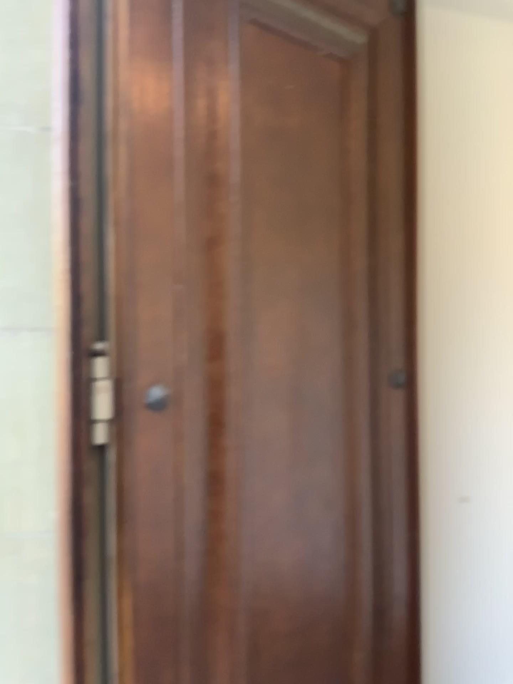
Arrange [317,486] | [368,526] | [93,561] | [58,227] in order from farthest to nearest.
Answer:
1. [368,526]
2. [317,486]
3. [93,561]
4. [58,227]

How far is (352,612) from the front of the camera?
1.85m

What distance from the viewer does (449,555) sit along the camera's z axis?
7.66 ft

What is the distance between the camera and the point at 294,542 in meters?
1.69

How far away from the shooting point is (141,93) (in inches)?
53.8

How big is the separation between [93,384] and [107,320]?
0.15 m

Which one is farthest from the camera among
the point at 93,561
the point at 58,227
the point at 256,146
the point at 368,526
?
the point at 368,526

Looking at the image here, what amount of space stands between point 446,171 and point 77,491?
186 cm

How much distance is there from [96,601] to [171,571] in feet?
0.60

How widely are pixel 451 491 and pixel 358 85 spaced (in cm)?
158

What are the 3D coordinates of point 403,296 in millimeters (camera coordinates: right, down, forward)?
(518, -133, 2029)

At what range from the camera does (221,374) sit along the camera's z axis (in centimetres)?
150

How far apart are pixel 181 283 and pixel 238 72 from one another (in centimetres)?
60

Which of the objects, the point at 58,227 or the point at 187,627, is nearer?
the point at 58,227

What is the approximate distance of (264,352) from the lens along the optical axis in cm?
162

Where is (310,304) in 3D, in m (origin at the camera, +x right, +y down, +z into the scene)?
(0.16, -0.09, 1.74)

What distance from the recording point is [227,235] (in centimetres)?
150

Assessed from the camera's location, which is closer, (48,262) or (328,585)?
(48,262)

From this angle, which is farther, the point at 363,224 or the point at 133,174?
the point at 363,224

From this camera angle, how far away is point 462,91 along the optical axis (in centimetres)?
235

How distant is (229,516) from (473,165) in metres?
1.73

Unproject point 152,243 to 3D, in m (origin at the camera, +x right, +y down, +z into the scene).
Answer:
(-0.25, -0.22, 1.39)

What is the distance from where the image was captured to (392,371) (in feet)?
6.54
